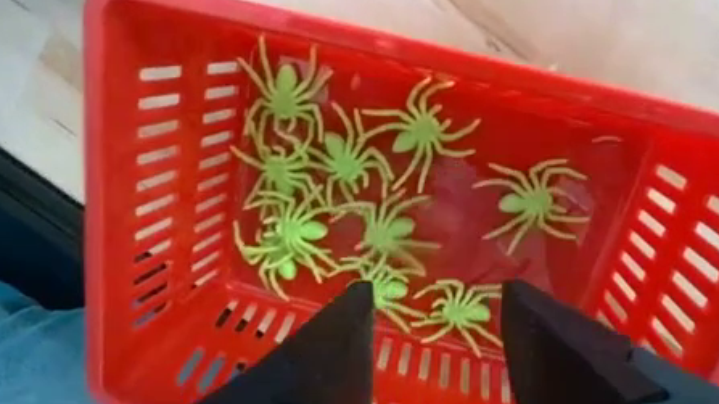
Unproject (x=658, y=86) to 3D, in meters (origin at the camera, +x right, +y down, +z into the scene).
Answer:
(0.087, -0.034, 0.146)

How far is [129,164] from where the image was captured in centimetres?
13.0

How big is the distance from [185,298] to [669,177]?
151 mm

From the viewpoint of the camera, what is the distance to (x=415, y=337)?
7.30 inches

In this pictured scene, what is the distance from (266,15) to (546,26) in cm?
8.4

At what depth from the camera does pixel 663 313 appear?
0.132m

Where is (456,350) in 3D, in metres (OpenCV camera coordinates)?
(0.035, 0.053, 0.184)

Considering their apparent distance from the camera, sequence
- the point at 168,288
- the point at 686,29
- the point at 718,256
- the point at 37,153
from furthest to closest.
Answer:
the point at 37,153 → the point at 168,288 → the point at 686,29 → the point at 718,256

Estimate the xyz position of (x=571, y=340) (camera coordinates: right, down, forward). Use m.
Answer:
(0.031, 0.020, 0.074)

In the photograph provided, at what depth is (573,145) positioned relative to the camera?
153mm

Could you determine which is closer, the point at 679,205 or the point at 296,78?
the point at 679,205

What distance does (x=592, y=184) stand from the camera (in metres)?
0.156

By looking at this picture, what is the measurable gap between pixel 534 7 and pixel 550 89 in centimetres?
6.2

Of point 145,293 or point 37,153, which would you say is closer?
point 145,293

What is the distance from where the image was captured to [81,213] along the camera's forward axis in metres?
0.199

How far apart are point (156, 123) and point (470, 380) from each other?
0.130 metres

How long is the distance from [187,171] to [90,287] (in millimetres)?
39

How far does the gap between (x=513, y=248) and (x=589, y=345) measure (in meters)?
0.096

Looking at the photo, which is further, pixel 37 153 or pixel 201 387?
pixel 37 153

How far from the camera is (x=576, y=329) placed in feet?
0.260

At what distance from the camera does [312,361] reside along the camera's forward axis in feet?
0.230

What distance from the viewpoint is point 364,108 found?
16.1cm

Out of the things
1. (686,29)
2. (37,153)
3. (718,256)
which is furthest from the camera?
(37,153)
